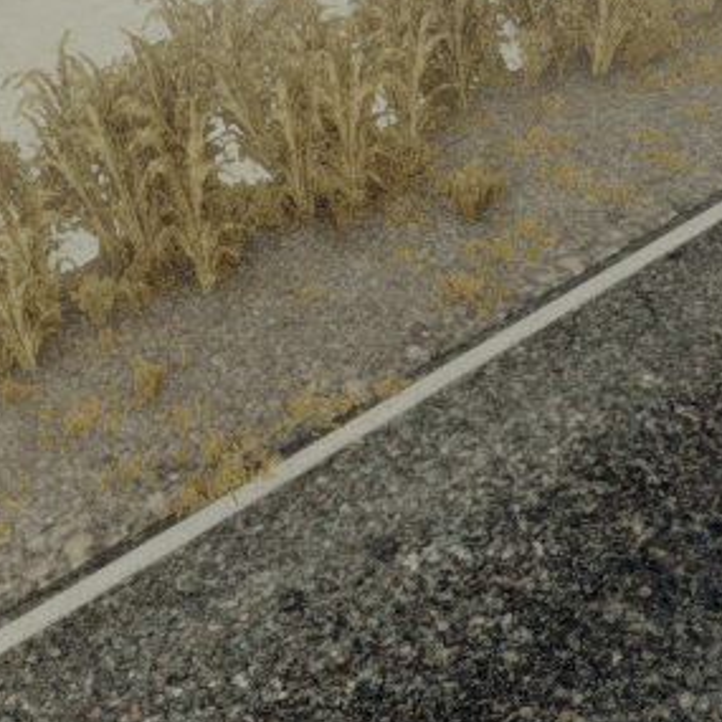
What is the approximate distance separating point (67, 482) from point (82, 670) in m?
1.52

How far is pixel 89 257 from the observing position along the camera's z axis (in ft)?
28.7

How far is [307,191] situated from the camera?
25.3 ft

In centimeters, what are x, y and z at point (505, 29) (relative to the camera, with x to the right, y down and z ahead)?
(198, -482, 1179)

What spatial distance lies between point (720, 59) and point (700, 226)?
3.51 m

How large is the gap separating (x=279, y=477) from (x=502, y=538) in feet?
4.80

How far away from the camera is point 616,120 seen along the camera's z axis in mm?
9050

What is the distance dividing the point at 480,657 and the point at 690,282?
3.69m

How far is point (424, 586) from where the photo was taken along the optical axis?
16.4ft

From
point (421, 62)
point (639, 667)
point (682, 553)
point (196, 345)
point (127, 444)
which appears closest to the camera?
point (639, 667)

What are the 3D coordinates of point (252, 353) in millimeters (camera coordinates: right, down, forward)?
(-941, -84, 6650)

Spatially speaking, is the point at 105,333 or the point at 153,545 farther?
the point at 105,333

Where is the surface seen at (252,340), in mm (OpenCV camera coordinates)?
(-956, -192, 6757)

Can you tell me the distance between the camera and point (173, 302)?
280 inches

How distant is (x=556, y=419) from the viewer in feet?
19.4

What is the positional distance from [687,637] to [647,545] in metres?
0.55

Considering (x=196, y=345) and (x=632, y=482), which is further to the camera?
(x=196, y=345)

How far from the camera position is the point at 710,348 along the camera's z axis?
637 cm

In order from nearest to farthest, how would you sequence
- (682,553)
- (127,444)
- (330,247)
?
(682,553) → (127,444) → (330,247)

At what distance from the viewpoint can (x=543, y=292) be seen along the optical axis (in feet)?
23.3

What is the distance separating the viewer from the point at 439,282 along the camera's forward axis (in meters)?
7.15

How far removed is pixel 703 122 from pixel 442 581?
6.23 m

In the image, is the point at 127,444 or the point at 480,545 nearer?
the point at 480,545
